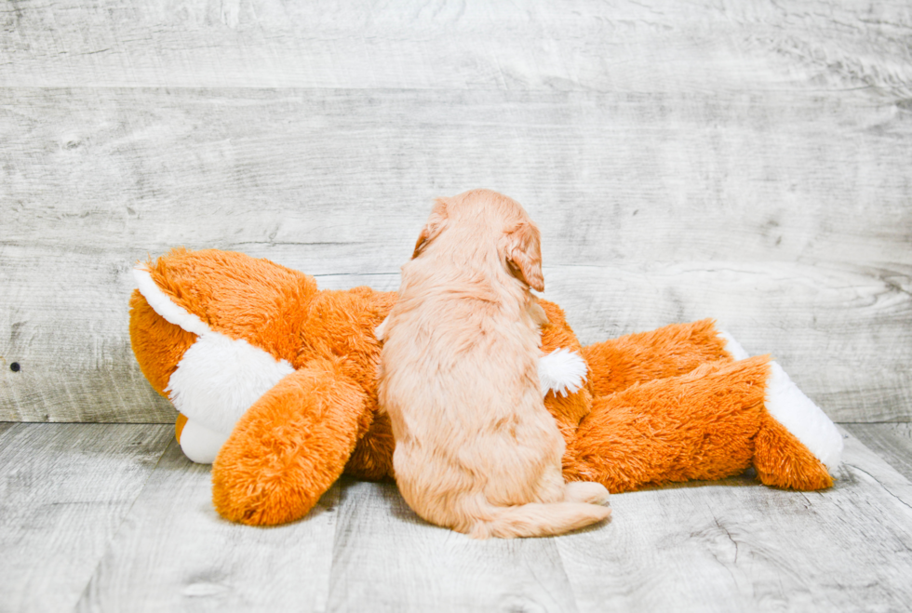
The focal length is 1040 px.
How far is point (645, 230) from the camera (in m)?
1.02
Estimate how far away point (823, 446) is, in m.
0.86
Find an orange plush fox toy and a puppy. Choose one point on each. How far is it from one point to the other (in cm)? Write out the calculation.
Orange plush fox toy: pixel (331, 422), depth ≈ 79.6 cm
Puppy: pixel (477, 379), depth ≈ 76.3 cm
Offset in the image plane ≈ 11.7 cm
Depth offset = 79.6 - 76.3 = 3.3 cm
Total distance = √(offset in the image plane² + depth offset²) = √(11.7² + 3.3²) = 12.2 cm
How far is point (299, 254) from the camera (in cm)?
98.0
